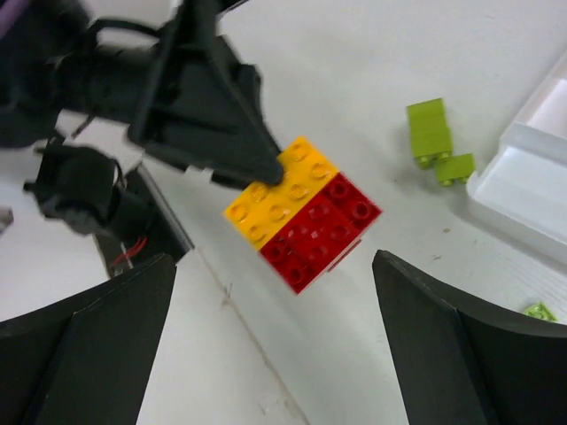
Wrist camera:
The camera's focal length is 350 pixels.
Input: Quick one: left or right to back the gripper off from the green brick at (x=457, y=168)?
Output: left
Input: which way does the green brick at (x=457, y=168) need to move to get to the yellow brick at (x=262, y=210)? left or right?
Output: left
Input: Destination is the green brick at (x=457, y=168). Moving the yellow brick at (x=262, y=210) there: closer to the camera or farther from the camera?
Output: farther
